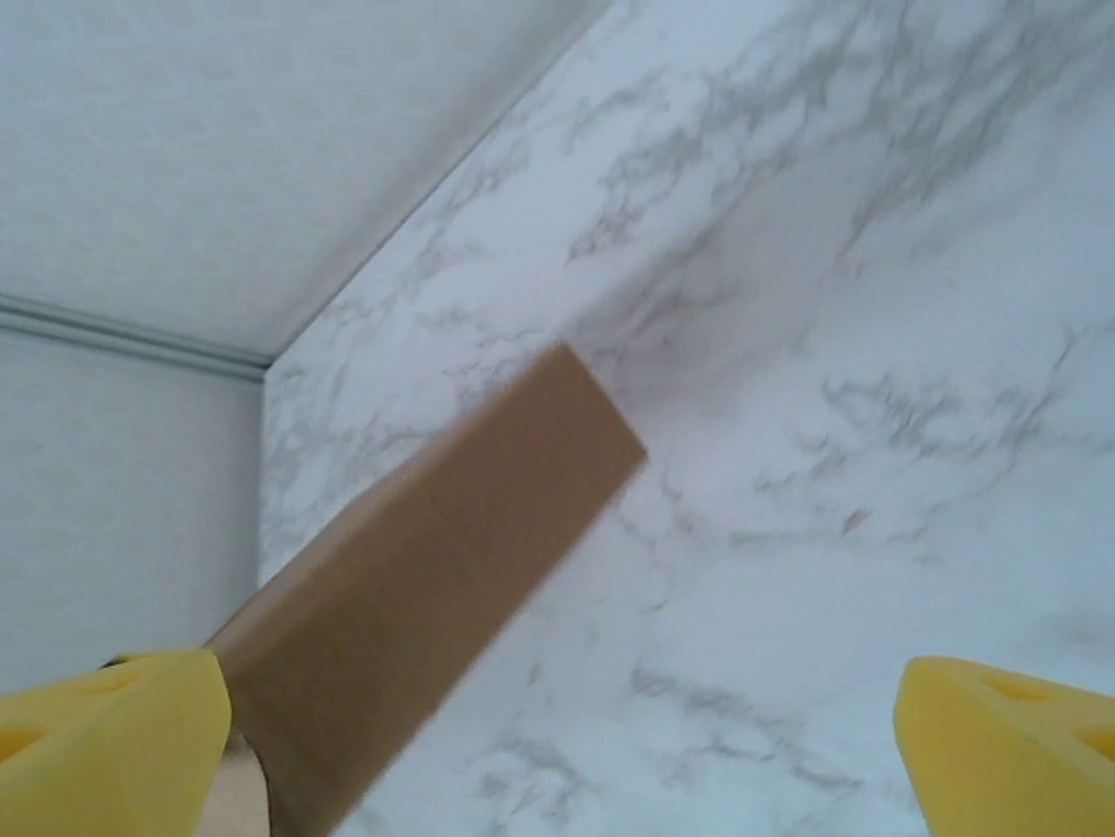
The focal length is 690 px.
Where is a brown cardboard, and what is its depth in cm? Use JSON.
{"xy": [345, 653], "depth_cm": 16.6}
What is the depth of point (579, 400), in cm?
22.6
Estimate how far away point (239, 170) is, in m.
0.610
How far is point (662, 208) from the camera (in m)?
0.410
